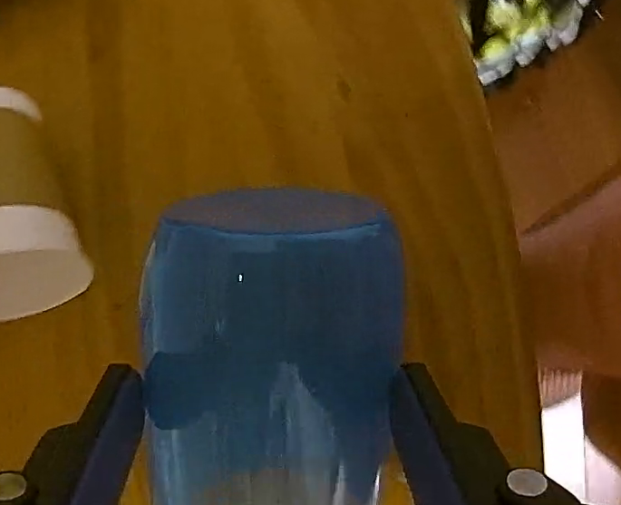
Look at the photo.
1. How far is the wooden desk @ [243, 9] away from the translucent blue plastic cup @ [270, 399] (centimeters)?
19.2 cm
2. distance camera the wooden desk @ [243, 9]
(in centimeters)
23.5 cm
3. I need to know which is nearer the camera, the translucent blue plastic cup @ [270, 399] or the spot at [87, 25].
the translucent blue plastic cup @ [270, 399]
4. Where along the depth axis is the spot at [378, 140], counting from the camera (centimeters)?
22.0 cm
